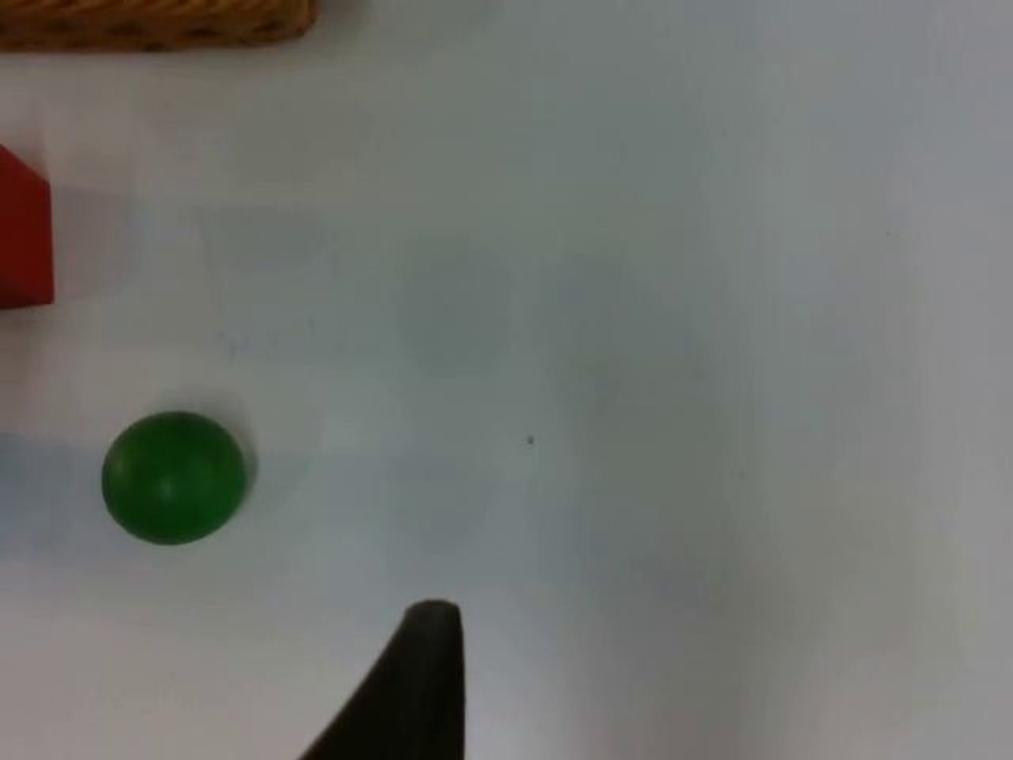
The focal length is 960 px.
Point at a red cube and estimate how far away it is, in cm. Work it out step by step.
Location: (26, 230)
Edges: (26, 167), (26, 306)
Size in the image = 306 - 167 = 139 px
Physical size: about 5.1 cm
Depth = focal length * physical size / size in the image = 960 * 5.1 / 139 = 35.2 cm
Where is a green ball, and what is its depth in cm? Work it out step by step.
Location: (174, 471)
Edges: (174, 412), (174, 543)
Size in the image = 543 - 412 = 131 px
Physical size: about 4.4 cm
Depth = focal length * physical size / size in the image = 960 * 4.4 / 131 = 32.2 cm
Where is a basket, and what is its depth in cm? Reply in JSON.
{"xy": [209, 27], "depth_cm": 33.9}
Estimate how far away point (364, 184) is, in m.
0.370
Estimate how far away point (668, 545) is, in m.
0.344
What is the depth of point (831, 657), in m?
0.336
